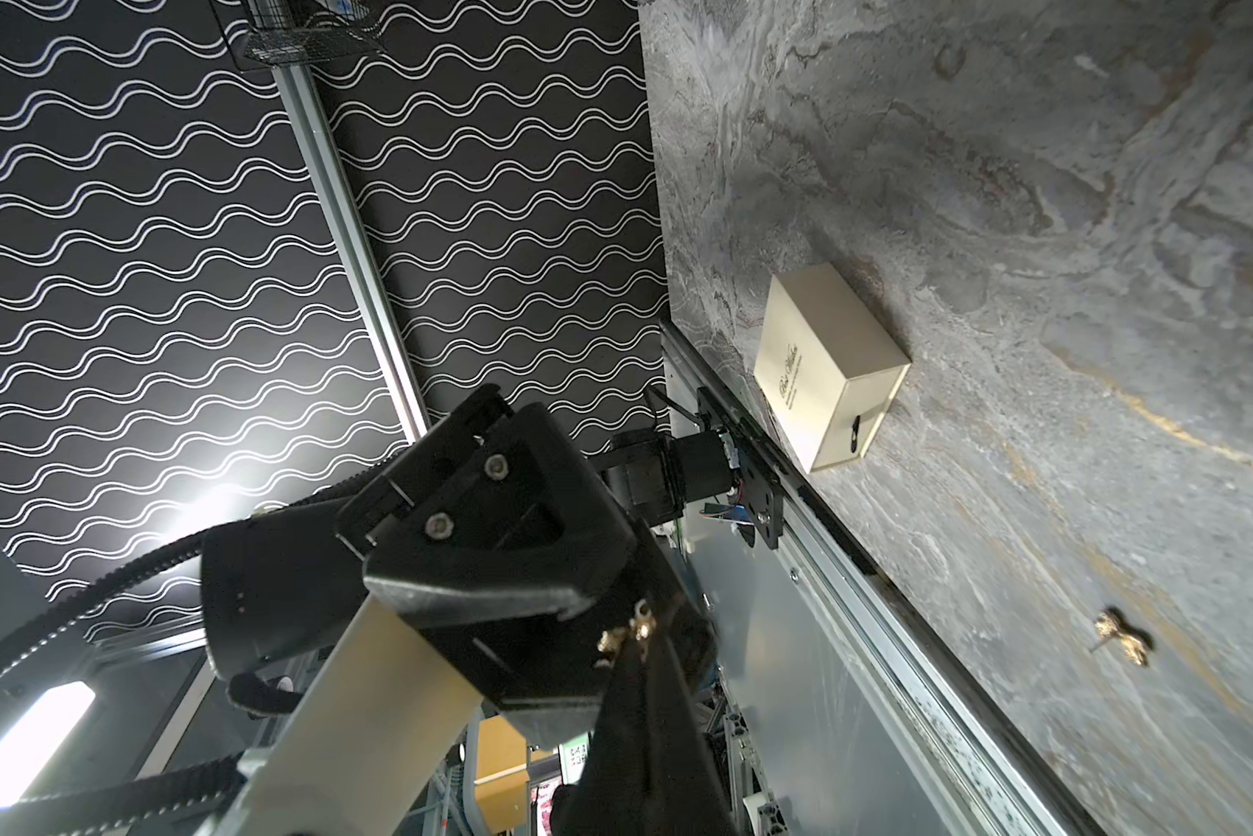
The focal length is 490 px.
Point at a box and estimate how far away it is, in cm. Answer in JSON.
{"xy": [831, 367], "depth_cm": 24.1}
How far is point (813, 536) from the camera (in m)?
0.382
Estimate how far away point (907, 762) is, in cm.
30.1
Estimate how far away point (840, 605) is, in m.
0.360
